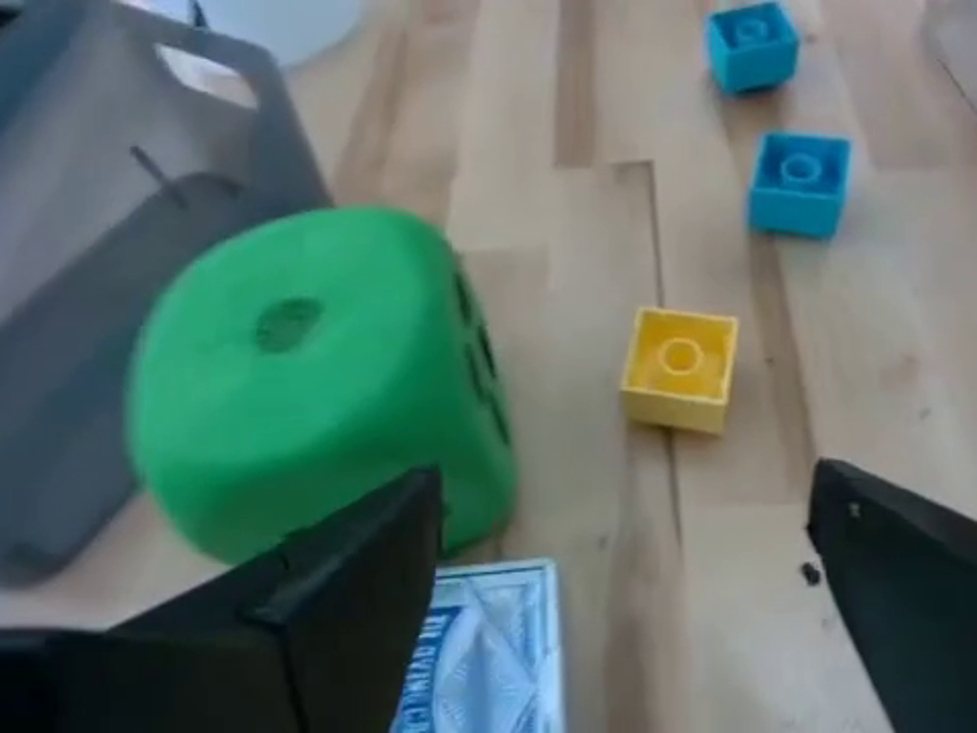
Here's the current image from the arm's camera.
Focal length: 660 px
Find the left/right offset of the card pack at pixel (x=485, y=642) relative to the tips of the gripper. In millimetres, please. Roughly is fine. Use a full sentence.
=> The left/right gap between the gripper fingers and the card pack at pixel (x=485, y=642) measures 32 millimetres to the left.
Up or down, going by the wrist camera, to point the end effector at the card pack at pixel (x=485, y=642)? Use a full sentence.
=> In the camera picture, the jaws need to travel toward the card pack at pixel (x=485, y=642) by going down.
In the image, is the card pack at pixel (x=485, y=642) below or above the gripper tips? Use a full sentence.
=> In the image, the card pack at pixel (x=485, y=642) is below the gripper tips.
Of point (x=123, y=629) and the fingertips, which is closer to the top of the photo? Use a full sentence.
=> The fingertips are nearer the top of the photo than point (x=123, y=629).
